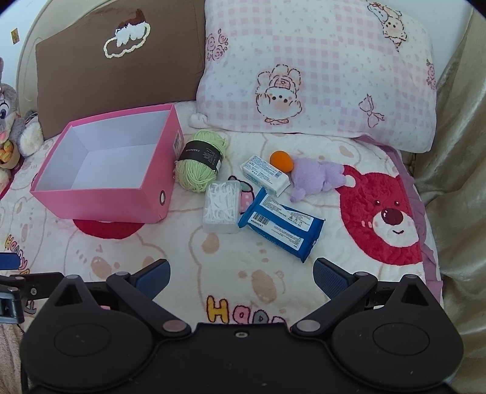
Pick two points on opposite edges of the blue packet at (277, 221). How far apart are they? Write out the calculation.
True span ≈ 11.4 cm
Opposite edges: (249, 206), (315, 242)
Span in the image = sqrt((315 - 249)^2 + (242 - 206)^2) = 75 px
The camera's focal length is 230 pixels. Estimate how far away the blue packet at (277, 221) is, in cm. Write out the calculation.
Distance = focal length * true span / span in the image = 230 * 11.4 / 75 = 35.0 cm
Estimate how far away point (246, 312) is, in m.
0.280
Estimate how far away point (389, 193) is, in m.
0.364
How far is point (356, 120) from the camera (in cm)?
40.8
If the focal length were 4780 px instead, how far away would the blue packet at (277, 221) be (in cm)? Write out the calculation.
Distance = focal length * true span / span in the image = 4780 * 11.4 / 75 = 726.6 cm
